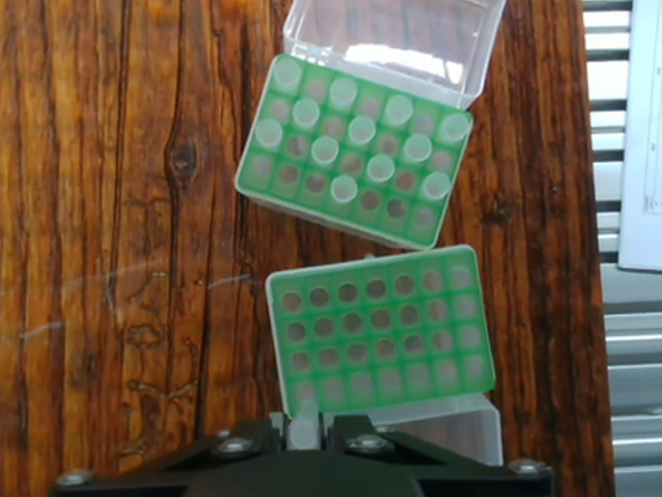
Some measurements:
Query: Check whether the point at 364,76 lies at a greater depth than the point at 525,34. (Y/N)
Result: N
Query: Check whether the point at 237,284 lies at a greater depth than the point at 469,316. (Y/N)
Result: Y
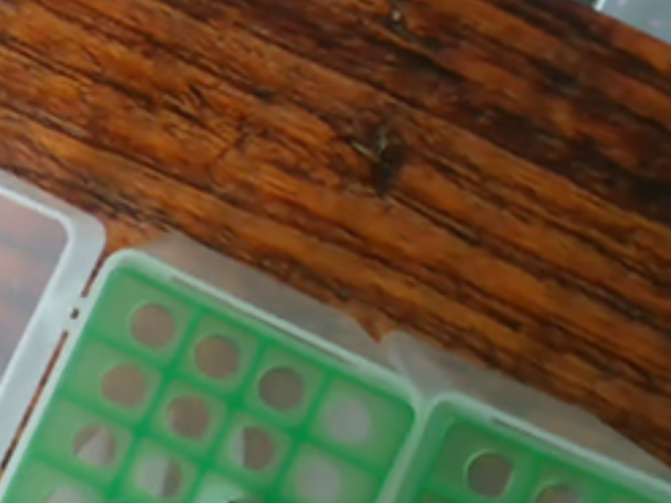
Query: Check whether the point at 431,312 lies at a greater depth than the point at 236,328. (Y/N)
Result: Y
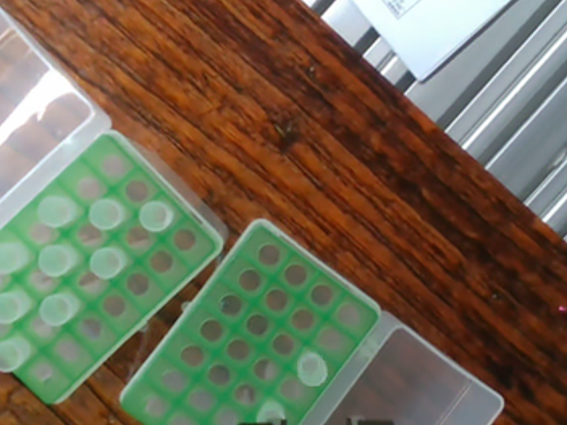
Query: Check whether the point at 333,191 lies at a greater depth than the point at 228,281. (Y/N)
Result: Y
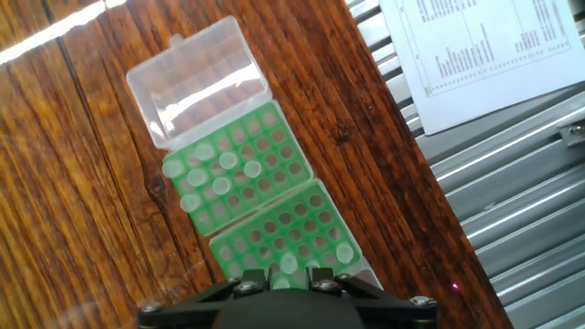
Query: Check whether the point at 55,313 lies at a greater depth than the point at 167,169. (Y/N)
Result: Y
